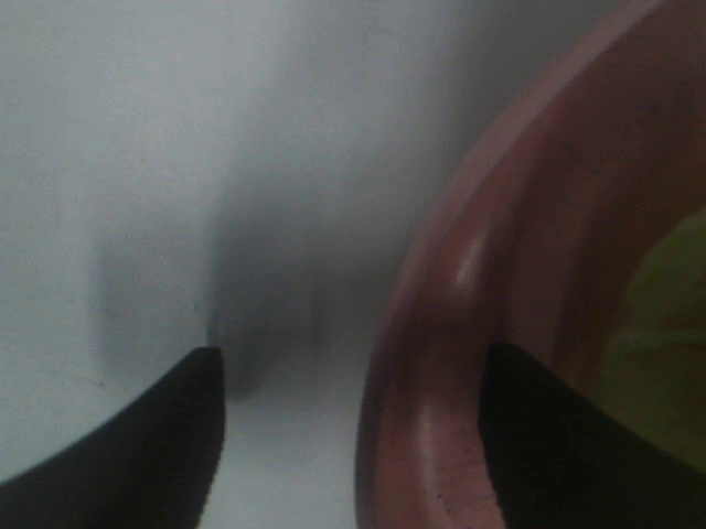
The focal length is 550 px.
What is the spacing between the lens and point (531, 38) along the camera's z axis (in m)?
0.110

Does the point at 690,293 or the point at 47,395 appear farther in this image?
the point at 47,395

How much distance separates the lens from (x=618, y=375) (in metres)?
0.110

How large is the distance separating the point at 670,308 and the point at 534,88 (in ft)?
0.161

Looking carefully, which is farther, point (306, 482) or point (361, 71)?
point (306, 482)

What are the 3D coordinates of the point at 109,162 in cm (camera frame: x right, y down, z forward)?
(-4.9, -1.6, 11.3)

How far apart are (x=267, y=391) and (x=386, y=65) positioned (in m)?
0.078

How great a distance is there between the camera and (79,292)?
12.1cm

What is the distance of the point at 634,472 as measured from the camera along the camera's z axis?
0.071 metres

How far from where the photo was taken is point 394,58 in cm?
11.0

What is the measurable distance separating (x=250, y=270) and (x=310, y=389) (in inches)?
1.27

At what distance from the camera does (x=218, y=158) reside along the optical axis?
114 mm

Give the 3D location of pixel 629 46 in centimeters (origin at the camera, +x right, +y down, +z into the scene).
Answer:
(4.8, -3.4, 9.7)

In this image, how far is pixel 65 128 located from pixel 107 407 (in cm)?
6.4

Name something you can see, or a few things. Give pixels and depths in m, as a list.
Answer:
- pink plate (519, 220): 0.105 m

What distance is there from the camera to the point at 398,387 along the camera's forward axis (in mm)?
115

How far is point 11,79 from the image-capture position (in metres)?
0.108
